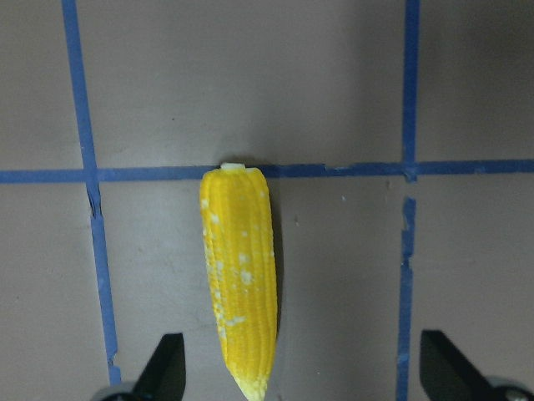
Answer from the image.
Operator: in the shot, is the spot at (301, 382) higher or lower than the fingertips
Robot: Lower
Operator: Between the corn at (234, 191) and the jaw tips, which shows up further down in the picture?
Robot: The jaw tips
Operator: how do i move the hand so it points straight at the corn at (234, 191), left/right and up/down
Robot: Left by 3.4 cm and up by 5.5 cm
